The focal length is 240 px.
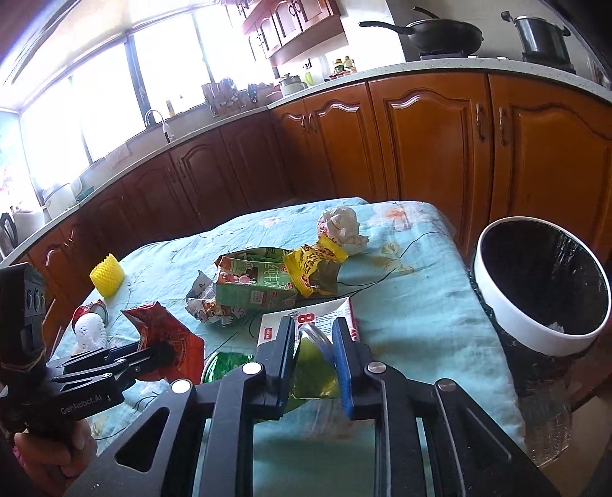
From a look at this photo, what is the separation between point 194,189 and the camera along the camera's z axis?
1.336 meters

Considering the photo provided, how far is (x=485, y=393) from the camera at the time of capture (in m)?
0.120

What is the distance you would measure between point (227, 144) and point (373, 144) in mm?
959

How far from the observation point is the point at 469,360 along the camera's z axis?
0.480 feet

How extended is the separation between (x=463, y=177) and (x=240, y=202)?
134.7cm

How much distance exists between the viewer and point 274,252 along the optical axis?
300mm

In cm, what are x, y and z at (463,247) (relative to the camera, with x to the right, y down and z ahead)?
(56.3, -5.6, 74.3)

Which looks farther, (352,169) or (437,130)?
(352,169)

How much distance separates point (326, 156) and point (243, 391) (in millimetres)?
1240

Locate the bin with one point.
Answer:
(536, 337)

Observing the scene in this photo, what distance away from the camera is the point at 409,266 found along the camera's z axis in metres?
0.254

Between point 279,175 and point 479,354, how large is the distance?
5.354ft

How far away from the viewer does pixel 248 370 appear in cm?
7.5

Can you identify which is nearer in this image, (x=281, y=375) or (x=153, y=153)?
(x=281, y=375)

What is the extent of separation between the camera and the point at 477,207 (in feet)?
2.005

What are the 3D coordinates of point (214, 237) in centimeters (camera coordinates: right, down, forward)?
(-20.6, -5.2, 47.2)

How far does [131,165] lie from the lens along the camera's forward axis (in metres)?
1.048
